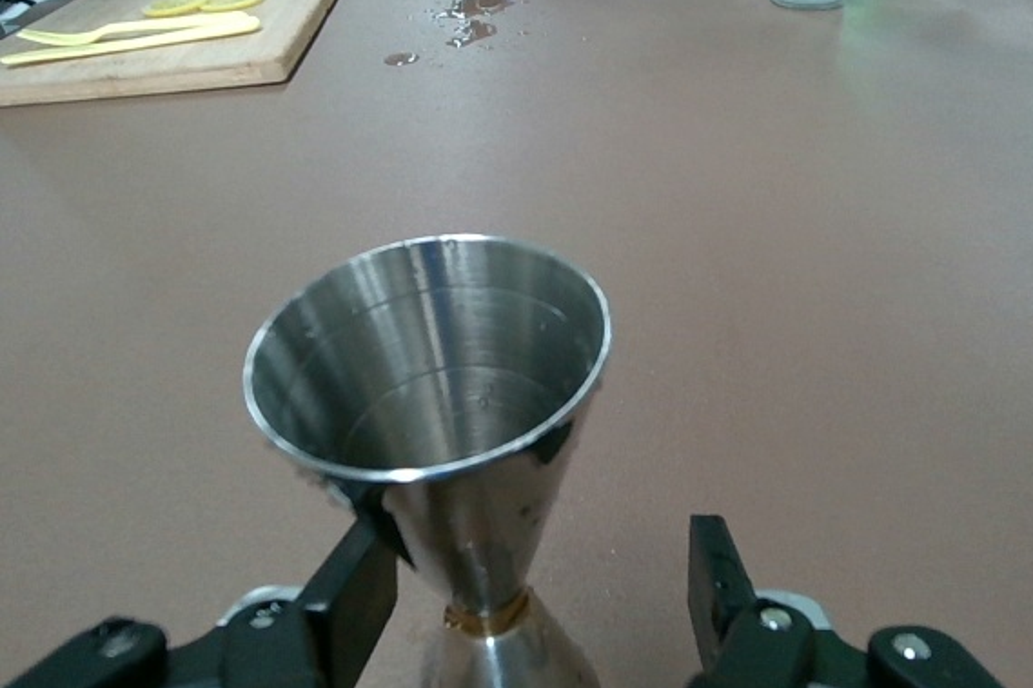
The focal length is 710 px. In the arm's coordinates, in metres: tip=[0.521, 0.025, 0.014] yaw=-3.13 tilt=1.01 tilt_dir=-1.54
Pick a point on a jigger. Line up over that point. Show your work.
Jigger: at (434, 380)
Where the gripper would land: (543, 541)
Gap right in the image: about -0.011 m
Gap up in the image: about -0.009 m, after correcting for the viewing angle (in raw pixels, the point is above the landing spot)
Image right, in the arm's axes = (cos(yaw), sin(yaw)) = (cos(-3.13), sin(-3.13)) = (-1.000, -0.012)
Image up, in the arm's axes = (-sin(yaw), cos(yaw)) = (0.012, -1.000)
Move = gap right * image right + gap up * image up = -0.011 * (-1.000, -0.012) + (-0.009) * (0.012, -1.000) = (0.011, 0.009) m
Target = tip + move = (0.521, 0.025) + (0.011, 0.009) = (0.532, 0.034) m
Distance to move = sqrt(0.011^2 + 0.009^2) = 0.014 m
Lined up before the move (within 0.02 m)? 0.014 < 0.02, so yes
